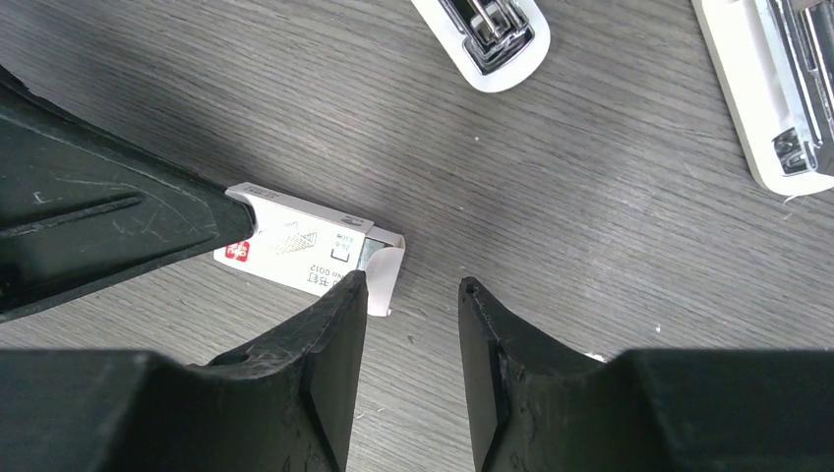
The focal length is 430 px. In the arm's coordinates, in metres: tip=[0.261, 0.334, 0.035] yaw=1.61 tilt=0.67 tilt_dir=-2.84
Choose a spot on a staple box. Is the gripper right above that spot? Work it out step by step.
Staple box: pixel (295, 246)
Spot straight below the gripper: (422, 267)
Gap right in the picture ~ -0.045 m
Gap up in the picture ~ 0.012 m
Picture right, in the arm's axes = (cos(yaw), sin(yaw)) = (cos(1.61), sin(1.61)) = (-0.039, 0.999)
Picture up, in the arm's axes = (-sin(yaw), cos(yaw)) = (-0.999, -0.039)
Move = gap right * picture right + gap up * picture up = -0.045 * (-0.039, 0.999) + 0.012 * (-0.999, -0.039) = (-0.010, -0.045) m
Goal = tip + move = (0.261, 0.334) + (-0.010, -0.045) = (0.251, 0.289) m
Distance to move = sqrt((-0.010)**2 + (-0.045)**2) = 0.046 m
Lined up (within 0.02 m)? 0.046 >= 0.02, so no
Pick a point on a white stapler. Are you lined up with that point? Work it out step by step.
White stapler: pixel (487, 35)
Spot straight below the gripper: (422, 267)
Gap right in the picture ~ 0.023 m
Gap up in the picture ~ 0.082 m
Picture right, in the arm's axes = (cos(yaw), sin(yaw)) = (cos(1.61), sin(1.61)) = (-0.039, 0.999)
Picture up, in the arm's axes = (-sin(yaw), cos(yaw)) = (-0.999, -0.039)
Move = gap right * picture right + gap up * picture up = 0.023 * (-0.039, 0.999) + 0.082 * (-0.999, -0.039) = (-0.083, 0.020) m
Goal = tip + move = (0.261, 0.334) + (-0.083, 0.020) = (0.178, 0.354) m
Distance to move = sqrt((-0.083)**2 + 0.020**2) = 0.085 m
Lined up (within 0.02 m)? 0.085 >= 0.02, so no
